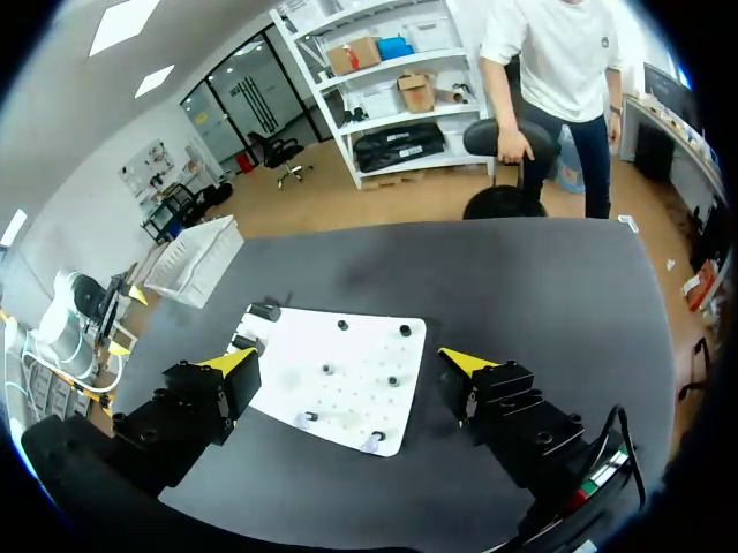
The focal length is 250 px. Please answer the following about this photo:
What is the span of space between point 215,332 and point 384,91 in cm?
170.3

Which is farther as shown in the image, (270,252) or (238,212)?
(238,212)

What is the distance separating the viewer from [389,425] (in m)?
0.204

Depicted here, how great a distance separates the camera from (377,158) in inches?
73.03

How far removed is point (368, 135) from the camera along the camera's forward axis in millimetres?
1911

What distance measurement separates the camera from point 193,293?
1.473 ft

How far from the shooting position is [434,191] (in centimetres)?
170.8

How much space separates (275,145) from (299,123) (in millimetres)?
902

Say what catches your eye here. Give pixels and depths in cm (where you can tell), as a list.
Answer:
- box (205, 244)
- board (346, 396): 24.1 cm

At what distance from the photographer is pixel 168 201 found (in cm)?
296.1

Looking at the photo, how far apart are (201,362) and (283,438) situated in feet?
0.785

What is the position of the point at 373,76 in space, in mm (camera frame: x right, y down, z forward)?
(144, -1583, 1549)

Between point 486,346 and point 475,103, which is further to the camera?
point 475,103

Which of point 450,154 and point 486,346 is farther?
point 450,154

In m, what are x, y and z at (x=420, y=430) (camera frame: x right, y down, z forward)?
(0.063, 0.159, 0.195)

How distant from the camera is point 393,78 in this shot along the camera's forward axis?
1.516 metres

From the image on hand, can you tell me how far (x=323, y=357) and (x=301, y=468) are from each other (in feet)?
0.472

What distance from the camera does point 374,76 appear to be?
154.5cm
